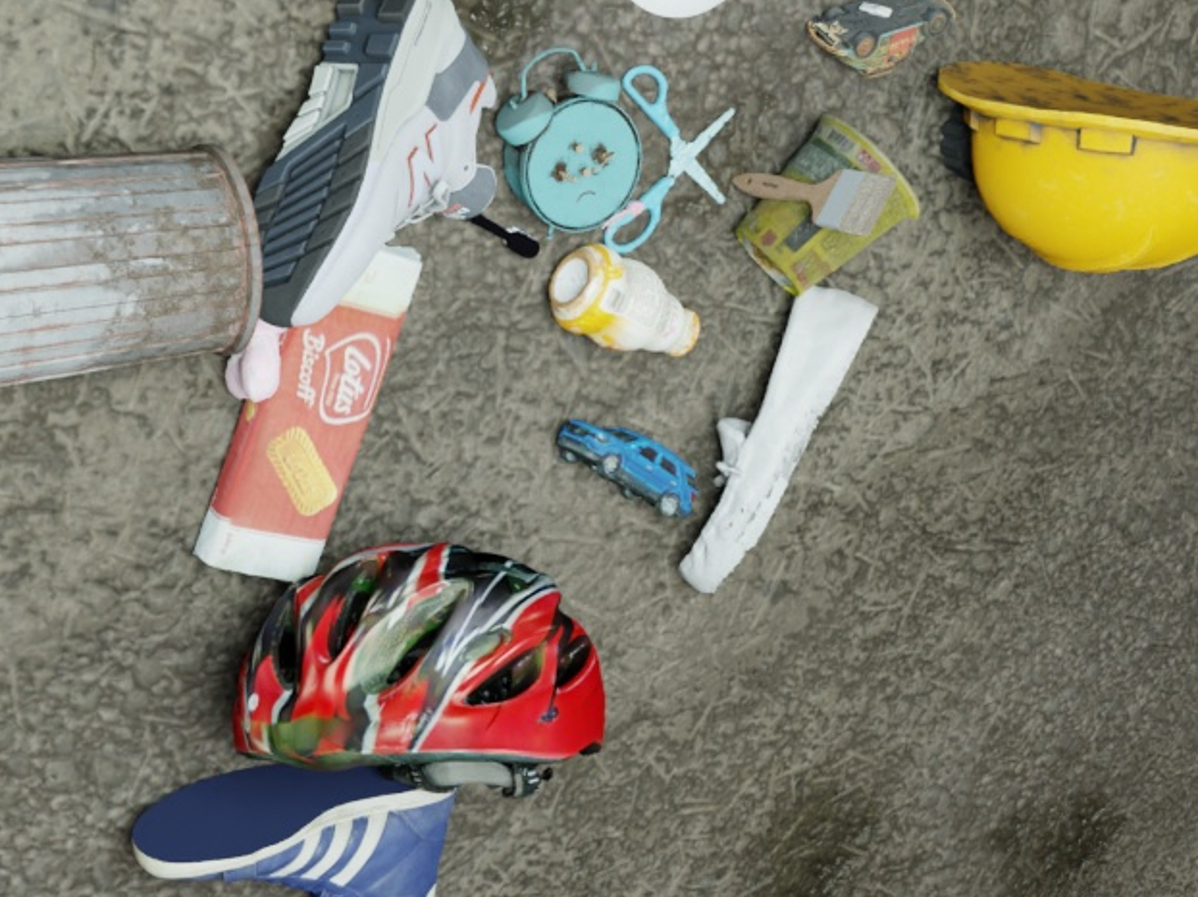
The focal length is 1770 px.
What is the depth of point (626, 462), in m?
1.232
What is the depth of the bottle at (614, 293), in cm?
120.7
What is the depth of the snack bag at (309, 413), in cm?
110.9
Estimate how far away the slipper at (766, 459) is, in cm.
130.5
